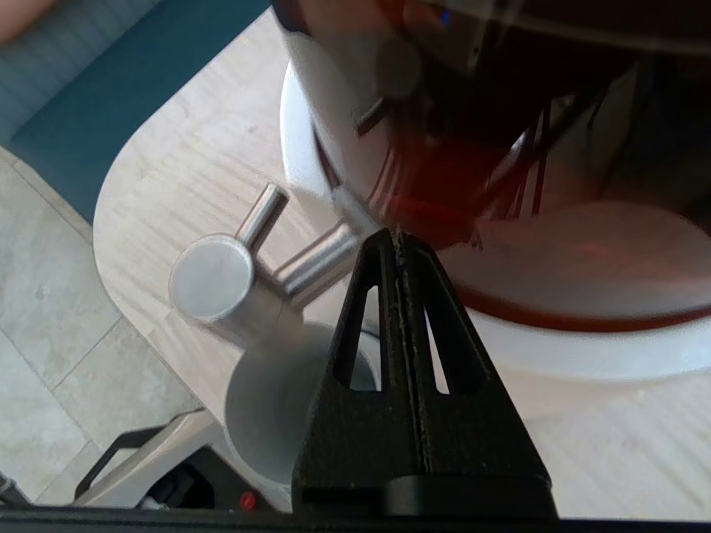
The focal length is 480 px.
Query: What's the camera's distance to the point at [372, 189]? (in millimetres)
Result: 136 millimetres.
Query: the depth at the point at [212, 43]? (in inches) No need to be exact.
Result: 39 inches.
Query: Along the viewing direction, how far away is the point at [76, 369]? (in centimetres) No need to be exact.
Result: 129 centimetres.
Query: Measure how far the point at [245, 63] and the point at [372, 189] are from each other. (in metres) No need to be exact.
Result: 0.45 metres.
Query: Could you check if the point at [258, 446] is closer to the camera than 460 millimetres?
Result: Yes.
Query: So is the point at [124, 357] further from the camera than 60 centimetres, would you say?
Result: Yes.
